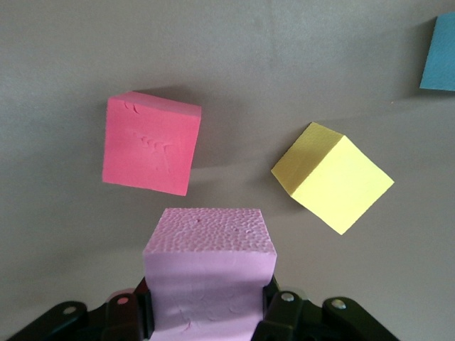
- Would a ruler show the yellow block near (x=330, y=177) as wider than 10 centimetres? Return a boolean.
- False
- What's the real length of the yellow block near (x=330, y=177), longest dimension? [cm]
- About 8.4 centimetres
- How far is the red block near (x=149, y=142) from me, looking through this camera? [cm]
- About 19.1 centimetres
